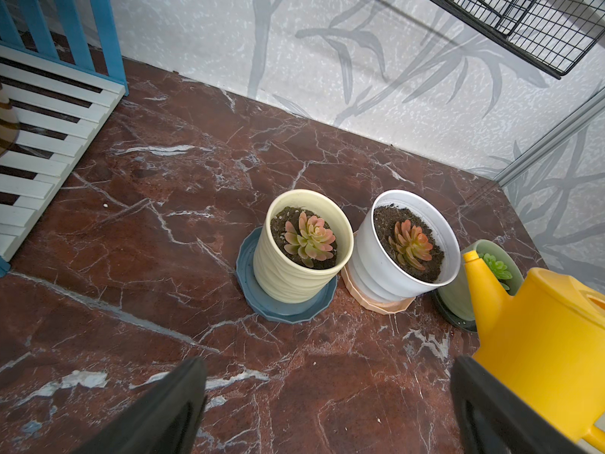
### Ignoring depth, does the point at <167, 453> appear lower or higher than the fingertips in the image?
Lower.

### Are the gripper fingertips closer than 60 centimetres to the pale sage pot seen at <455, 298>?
Yes.

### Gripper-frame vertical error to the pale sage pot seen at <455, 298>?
19.6 centimetres down.

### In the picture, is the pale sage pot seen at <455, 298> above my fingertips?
Yes.

